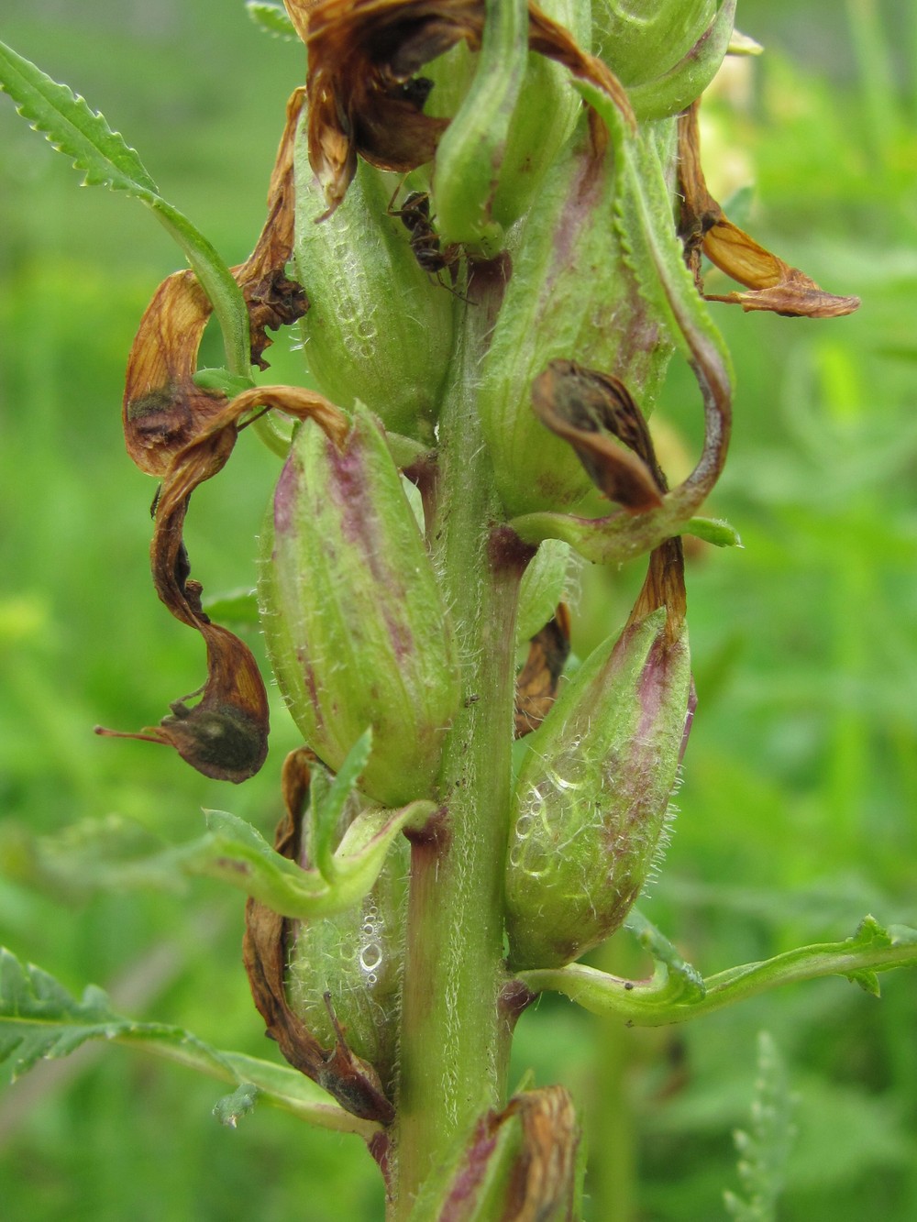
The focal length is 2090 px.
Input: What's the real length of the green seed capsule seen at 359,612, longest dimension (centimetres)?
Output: About 1.4 centimeters
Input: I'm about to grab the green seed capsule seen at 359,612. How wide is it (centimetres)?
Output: About 0.6 centimeters
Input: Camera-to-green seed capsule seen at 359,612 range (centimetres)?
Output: About 7.6 centimeters
